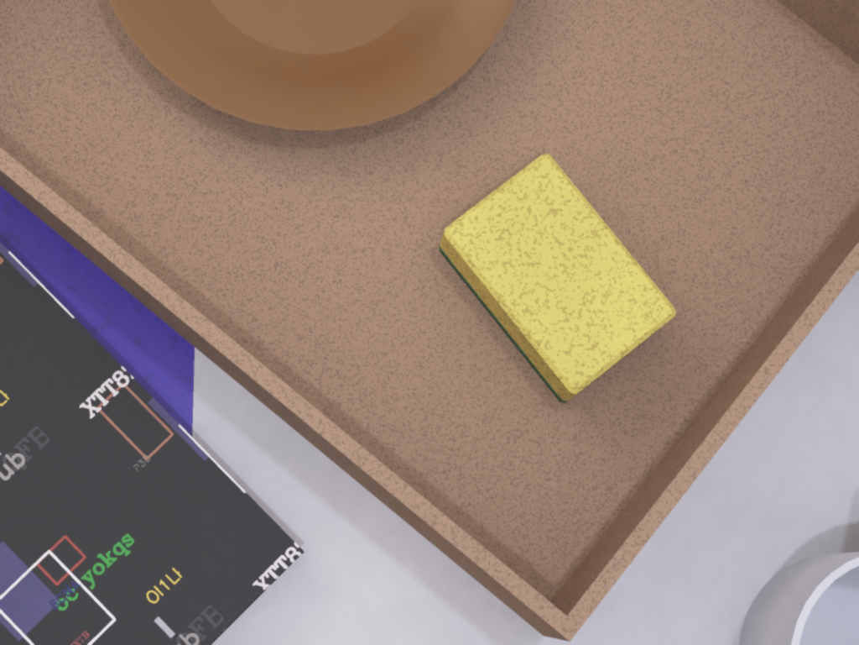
What is the Euclidean distance between the sponge at [554, 277] and the point at [323, 239], in cm?
10.6
Checking: how far is the sponge at [554, 277] from my camera right now, in cm?
64.3
How far is the point at [770, 404] to the point at [258, 206], in cm?
24.2
